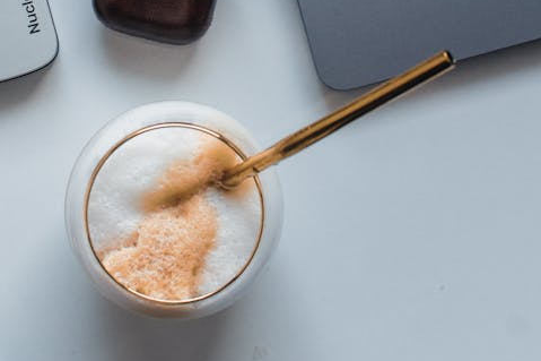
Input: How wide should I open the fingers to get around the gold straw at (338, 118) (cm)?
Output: I'd put it at 0.6 centimeters.
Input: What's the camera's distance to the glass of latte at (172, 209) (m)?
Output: Roughly 0.648 meters.
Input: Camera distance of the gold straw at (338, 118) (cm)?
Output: Maybe 58.2 centimeters.
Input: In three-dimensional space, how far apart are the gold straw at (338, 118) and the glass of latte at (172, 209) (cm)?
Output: ~9.5 centimeters
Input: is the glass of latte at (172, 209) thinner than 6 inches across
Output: Yes
